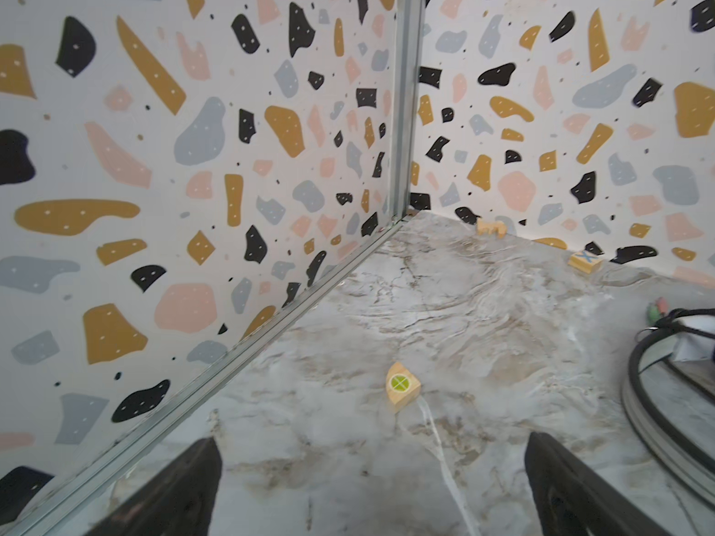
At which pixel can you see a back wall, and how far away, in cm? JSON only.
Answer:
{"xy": [518, 189], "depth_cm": 49.1}

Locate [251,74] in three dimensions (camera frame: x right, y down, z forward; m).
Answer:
(-0.101, -0.173, 0.312)

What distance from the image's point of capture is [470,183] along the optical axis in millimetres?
531

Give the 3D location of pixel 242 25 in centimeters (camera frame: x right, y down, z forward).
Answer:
(-10.2, -20.4, 29.4)

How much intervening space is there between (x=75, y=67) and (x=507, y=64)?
47.0cm

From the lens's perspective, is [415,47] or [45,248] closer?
[45,248]

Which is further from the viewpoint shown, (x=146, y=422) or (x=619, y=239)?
(x=619, y=239)

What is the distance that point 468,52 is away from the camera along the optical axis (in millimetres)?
453

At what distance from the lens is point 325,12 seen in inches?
14.31

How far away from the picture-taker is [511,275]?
1.312 ft

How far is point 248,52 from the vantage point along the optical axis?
304 millimetres

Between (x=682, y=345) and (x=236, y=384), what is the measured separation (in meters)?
0.42

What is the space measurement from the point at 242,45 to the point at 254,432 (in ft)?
1.04

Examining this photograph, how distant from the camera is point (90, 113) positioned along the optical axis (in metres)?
0.22

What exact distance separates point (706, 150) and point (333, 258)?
1.631 ft

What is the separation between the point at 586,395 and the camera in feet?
0.84

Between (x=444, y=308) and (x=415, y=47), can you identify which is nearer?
(x=444, y=308)

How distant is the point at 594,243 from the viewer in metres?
0.46
